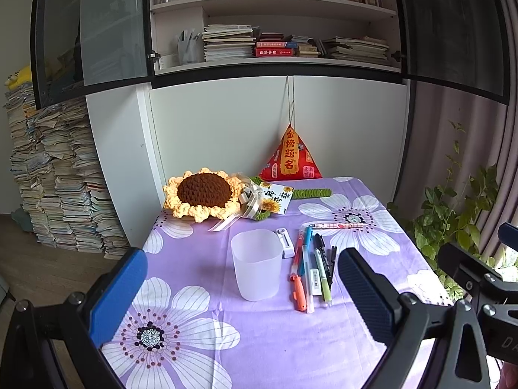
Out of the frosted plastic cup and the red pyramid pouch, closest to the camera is the frosted plastic cup.
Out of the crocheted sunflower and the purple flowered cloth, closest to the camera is the purple flowered cloth.
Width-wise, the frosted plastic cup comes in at 7cm.
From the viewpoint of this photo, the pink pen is 47cm away.
